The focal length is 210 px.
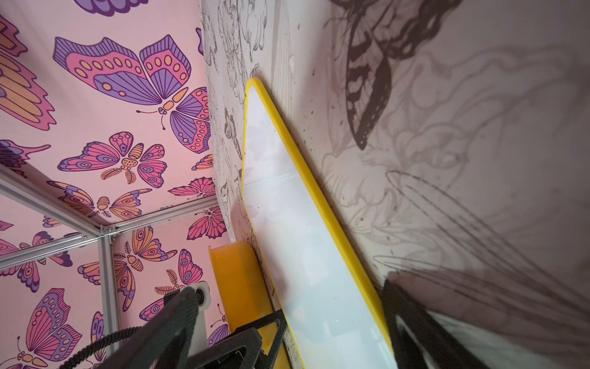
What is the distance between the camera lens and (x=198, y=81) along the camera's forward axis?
0.413 meters

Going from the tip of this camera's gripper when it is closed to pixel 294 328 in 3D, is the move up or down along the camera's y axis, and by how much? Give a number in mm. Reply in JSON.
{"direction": "down", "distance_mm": 117}

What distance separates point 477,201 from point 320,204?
0.249ft

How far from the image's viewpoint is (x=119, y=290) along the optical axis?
2.175 feet

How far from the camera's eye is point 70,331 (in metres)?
0.595

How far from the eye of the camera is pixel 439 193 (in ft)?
0.219

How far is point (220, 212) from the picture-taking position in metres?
0.856

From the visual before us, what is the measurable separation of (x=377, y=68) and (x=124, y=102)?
48.0 centimetres

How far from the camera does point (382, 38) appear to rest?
0.071 m

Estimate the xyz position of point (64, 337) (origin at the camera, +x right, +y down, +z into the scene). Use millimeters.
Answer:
(-638, 414, 588)

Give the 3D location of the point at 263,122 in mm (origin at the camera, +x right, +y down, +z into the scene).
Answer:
(-22, -46, 175)

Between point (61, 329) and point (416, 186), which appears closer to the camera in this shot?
point (416, 186)

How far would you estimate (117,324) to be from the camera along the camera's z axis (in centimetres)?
61.4

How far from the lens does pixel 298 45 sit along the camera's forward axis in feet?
0.373

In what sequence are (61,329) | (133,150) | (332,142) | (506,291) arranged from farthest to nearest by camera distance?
1. (61,329)
2. (133,150)
3. (332,142)
4. (506,291)

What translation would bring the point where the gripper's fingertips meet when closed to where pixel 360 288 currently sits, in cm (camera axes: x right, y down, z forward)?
(3.6, 0.2, 1.3)

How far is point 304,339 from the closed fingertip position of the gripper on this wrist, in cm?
17.6

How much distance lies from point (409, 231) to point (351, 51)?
0.231 ft

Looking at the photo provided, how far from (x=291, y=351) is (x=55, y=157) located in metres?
0.576

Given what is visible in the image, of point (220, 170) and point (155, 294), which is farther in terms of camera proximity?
point (155, 294)

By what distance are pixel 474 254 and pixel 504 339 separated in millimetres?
24

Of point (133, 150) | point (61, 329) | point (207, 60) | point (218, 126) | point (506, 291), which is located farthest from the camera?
point (61, 329)

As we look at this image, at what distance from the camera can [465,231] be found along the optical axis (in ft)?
0.205

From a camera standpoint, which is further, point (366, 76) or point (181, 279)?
point (181, 279)

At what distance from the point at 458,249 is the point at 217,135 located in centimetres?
44.2

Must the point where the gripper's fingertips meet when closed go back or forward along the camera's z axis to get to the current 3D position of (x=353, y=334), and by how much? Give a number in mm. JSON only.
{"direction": "forward", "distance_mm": 36}

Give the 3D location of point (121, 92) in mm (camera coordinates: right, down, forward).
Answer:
(-305, -149, 374)
